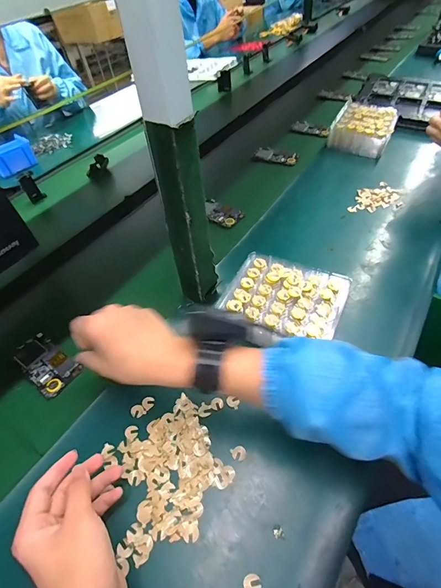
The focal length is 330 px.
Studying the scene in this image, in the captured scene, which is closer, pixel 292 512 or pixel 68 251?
pixel 292 512

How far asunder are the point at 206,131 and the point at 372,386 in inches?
53.99

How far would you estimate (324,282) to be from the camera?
524mm

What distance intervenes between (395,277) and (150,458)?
20.17 inches

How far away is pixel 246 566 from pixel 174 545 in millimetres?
79

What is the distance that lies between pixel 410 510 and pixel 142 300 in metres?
0.561

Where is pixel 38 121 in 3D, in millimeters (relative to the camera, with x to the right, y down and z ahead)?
(-640, -607, 1181)

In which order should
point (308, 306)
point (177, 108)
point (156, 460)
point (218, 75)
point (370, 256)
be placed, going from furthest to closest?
1. point (218, 75)
2. point (370, 256)
3. point (308, 306)
4. point (156, 460)
5. point (177, 108)

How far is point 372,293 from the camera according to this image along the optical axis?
0.597 m

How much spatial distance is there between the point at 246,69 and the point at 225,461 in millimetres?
1475

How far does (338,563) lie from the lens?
341mm

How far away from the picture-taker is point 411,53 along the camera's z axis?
1.366 metres

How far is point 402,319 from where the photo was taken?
560mm

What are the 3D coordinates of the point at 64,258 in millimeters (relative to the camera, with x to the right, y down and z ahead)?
(-387, -88, 831)

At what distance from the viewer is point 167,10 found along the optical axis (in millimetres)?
287

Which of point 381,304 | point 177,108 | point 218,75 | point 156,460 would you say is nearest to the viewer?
point 177,108

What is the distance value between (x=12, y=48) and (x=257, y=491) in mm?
1383

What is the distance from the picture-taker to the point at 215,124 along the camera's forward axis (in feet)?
4.636

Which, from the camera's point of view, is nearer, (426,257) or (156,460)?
(156,460)

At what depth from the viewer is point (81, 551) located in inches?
10.90

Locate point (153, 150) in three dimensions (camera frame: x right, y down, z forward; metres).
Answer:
(-0.076, -0.163, 0.380)

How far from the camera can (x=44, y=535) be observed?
0.963 ft

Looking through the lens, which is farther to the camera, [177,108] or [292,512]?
[292,512]
